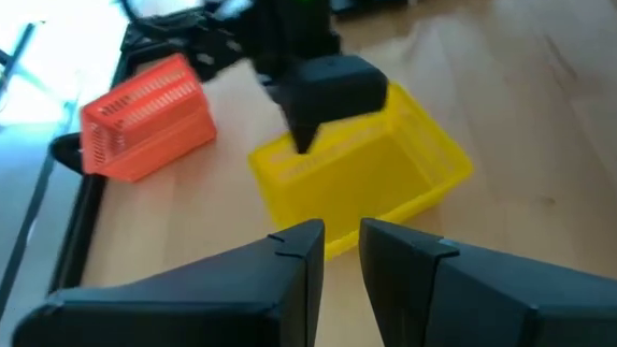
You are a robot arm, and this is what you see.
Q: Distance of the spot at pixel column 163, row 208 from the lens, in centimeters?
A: 40.0 cm.
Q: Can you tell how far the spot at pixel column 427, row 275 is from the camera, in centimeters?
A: 6.9 cm.
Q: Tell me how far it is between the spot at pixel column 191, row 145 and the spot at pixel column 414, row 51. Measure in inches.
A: 11.6 in.
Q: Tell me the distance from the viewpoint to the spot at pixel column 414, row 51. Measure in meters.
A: 0.425 m.
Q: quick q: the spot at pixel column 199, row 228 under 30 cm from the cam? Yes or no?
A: No.
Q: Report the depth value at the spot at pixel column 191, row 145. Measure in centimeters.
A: 42.2 cm.
